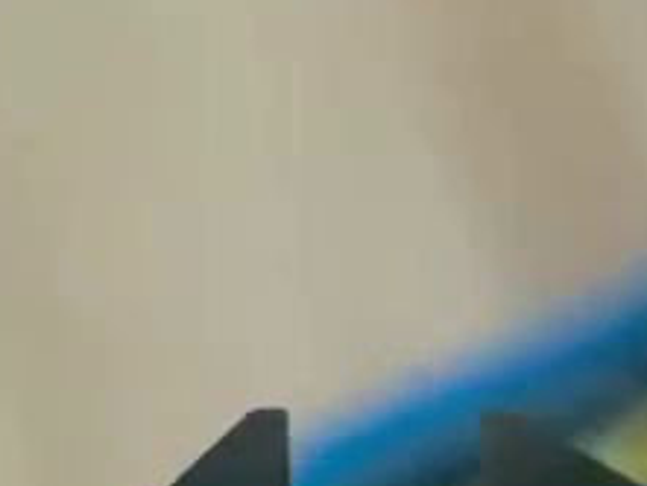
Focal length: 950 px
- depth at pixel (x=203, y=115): 10 inches
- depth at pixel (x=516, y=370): 9 inches
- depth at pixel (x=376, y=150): 10 inches
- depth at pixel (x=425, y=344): 9 inches
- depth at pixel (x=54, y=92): 11 inches
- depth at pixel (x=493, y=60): 10 inches
